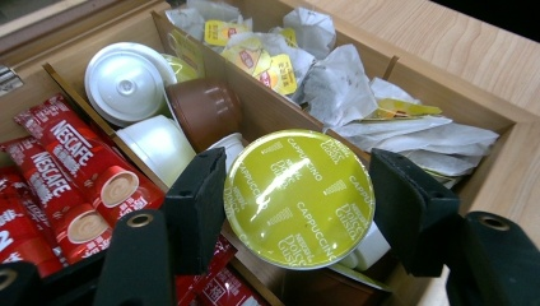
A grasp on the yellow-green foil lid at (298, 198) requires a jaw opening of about 46 millimeters.
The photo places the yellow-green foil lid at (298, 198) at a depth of 84 millimeters.
